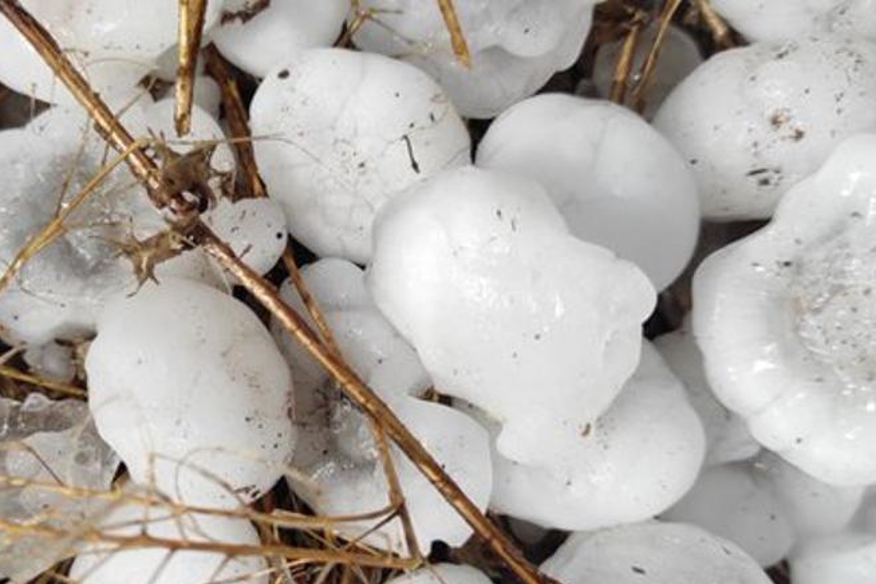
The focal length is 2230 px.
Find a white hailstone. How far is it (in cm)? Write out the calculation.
Location: (508, 306)
Endpoints: (401, 193), (604, 410)
Size in pixels = sqrt((604 - 401)^2 + (410 - 193)^2) = 297 px
Actual size ≈ 5.1 cm
Depth = focal length * actual size / size in pixels = 2230 * 5.1 / 297 = 38.3 cm
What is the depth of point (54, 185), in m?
0.409
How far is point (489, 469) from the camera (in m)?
0.395
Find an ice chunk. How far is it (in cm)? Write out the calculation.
Location: (350, 142)
Endpoints: (272, 196), (433, 81)
Size in pixels = sqrt((433 - 272)^2 + (196 - 81)^2) = 198 px
Actual size ≈ 3.5 cm
Depth = focal length * actual size / size in pixels = 2230 * 3.5 / 198 = 39.4 cm
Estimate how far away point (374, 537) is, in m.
0.400
